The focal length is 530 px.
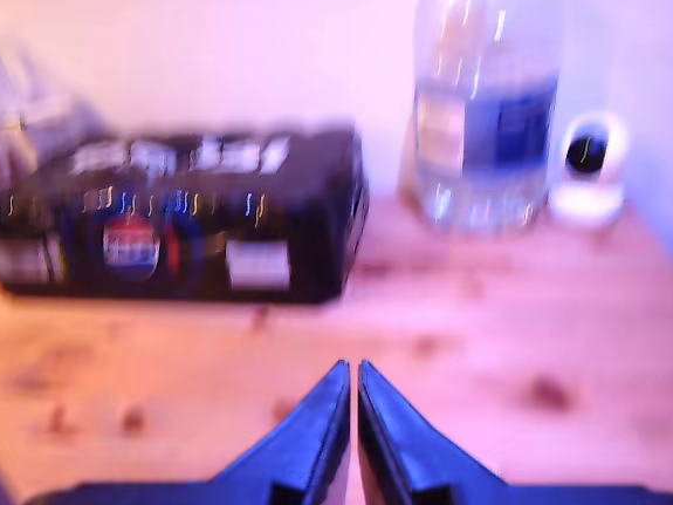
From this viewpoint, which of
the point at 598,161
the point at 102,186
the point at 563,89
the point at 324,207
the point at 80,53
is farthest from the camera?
the point at 80,53

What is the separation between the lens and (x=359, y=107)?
710 mm

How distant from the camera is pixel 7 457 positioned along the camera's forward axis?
15.98 inches

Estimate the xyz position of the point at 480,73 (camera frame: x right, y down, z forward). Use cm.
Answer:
(14.4, -17.9, 53.4)

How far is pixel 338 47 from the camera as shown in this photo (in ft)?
2.22

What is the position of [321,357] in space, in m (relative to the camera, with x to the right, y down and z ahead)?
(-0.014, 0.094, 0.471)

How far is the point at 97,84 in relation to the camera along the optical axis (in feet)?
2.50

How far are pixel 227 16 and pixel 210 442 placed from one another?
52.6cm

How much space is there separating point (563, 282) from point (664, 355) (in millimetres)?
121

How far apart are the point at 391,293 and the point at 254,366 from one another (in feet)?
0.53

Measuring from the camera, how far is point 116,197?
1.716ft

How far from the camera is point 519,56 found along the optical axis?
523 millimetres

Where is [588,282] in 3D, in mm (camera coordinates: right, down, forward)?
(253, 31, 530)

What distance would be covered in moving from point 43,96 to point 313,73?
401mm

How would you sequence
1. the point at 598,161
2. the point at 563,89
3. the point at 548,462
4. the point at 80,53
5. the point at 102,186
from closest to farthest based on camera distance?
the point at 548,462, the point at 102,186, the point at 598,161, the point at 563,89, the point at 80,53

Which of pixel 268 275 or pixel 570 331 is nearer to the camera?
pixel 570 331

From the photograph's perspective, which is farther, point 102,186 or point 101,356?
point 102,186

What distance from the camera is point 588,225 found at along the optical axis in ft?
2.04

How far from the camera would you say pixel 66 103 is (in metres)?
0.75

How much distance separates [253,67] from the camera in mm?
709

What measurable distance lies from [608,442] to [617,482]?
32mm

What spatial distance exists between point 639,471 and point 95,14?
0.78 metres

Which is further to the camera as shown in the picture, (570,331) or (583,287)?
(583,287)
